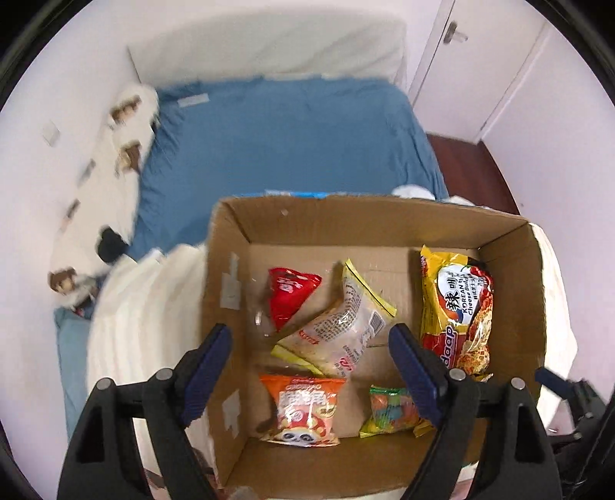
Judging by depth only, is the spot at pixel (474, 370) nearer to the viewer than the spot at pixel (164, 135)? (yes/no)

Yes.

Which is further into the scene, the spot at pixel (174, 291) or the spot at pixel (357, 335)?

spot at pixel (174, 291)

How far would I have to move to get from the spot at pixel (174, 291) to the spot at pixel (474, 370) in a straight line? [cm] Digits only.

36.7

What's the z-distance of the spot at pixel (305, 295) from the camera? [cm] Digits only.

22.8

